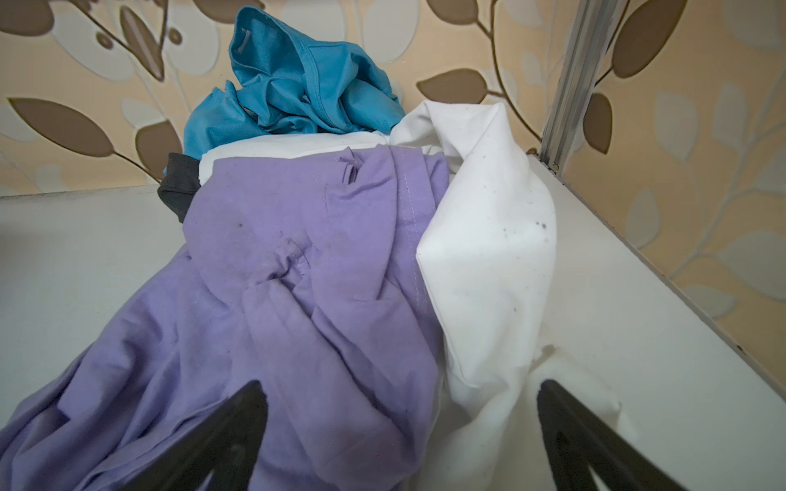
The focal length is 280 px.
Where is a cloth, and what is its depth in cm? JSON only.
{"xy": [178, 186], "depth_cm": 26.4}
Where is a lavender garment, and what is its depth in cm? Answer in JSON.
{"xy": [287, 299], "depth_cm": 15.4}
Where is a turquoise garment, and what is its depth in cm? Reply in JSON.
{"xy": [315, 86], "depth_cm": 28.7}
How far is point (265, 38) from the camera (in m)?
0.311
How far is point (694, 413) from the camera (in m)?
0.175
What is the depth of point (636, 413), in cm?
17.6
